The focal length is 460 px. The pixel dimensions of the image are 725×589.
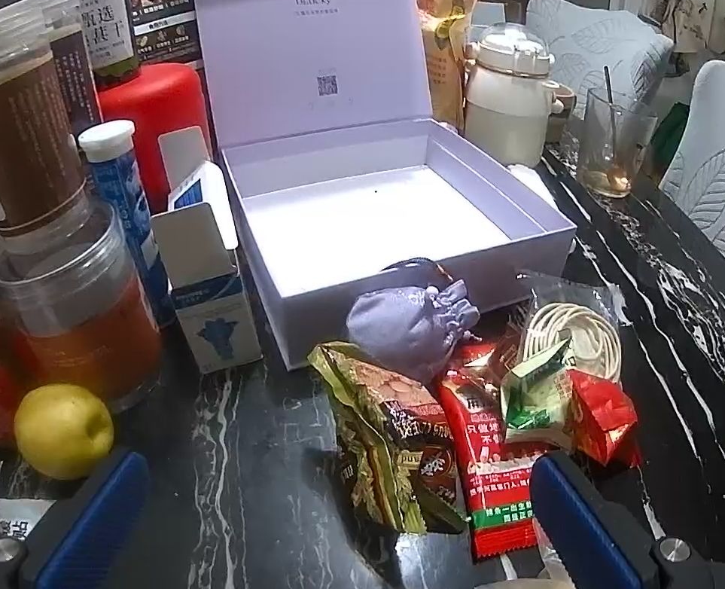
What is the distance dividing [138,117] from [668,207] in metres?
0.563

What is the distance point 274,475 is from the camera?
0.227 meters

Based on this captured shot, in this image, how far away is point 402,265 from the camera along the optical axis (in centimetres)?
26.7

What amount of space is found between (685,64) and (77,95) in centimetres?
240.3

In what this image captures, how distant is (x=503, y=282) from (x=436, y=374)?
92 mm

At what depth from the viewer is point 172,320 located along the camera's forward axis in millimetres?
307

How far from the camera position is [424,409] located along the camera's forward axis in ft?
0.666

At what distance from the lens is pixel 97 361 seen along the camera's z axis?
222mm

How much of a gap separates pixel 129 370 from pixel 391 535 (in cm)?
17.1

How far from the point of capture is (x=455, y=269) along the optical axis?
284mm

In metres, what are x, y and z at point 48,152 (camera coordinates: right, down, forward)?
(-0.146, -0.069, 0.173)

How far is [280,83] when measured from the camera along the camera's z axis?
1.289 feet

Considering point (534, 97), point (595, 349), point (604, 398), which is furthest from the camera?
point (534, 97)

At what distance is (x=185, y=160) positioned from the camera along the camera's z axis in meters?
0.297

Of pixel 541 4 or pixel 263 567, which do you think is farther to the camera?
pixel 541 4

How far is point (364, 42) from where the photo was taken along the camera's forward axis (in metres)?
0.407

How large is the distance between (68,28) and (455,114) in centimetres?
39.1

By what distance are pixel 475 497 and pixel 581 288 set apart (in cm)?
16.9

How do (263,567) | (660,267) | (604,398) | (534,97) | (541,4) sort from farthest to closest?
(541,4) → (534,97) → (660,267) → (604,398) → (263,567)

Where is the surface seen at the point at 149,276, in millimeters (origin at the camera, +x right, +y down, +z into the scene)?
(-136, -12, 274)

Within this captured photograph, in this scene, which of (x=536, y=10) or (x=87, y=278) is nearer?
(x=87, y=278)

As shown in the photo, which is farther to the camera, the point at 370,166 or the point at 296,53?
the point at 370,166

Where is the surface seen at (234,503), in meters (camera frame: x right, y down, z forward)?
(-0.065, 0.107, 0.214)
